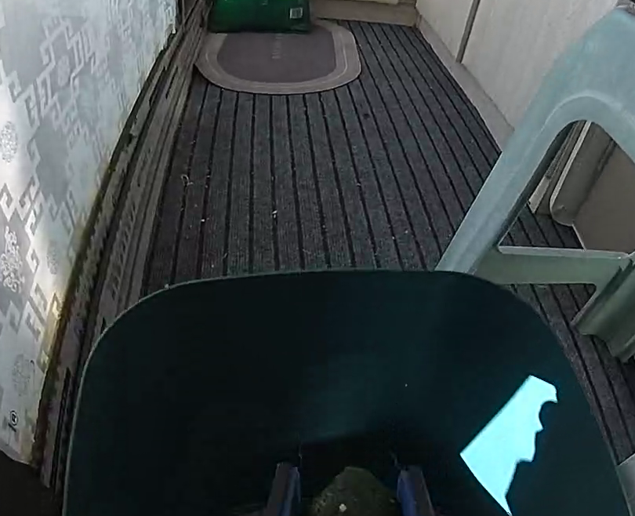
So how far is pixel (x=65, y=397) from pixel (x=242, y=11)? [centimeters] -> 109.3 cm
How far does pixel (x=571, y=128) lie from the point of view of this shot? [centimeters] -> 23.6 cm
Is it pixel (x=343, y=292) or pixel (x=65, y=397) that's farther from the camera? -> pixel (x=65, y=397)
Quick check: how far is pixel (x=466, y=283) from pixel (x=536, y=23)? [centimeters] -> 68.0 cm
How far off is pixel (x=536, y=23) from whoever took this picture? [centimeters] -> 68.5 cm
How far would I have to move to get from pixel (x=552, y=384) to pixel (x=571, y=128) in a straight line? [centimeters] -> 14.1 cm
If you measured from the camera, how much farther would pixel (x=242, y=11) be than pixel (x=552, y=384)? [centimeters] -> 92.2 cm
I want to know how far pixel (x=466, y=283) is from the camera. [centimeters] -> 23.1 cm
